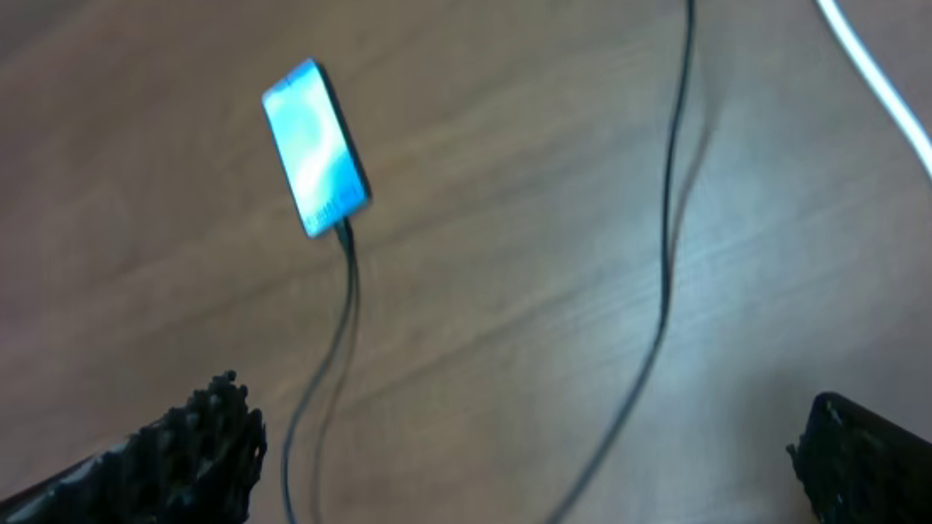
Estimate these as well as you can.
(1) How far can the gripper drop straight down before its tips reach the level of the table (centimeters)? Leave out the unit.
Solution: 30.0
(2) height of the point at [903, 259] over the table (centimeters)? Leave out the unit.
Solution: 0.0
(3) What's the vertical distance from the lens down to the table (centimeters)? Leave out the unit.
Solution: 39.2
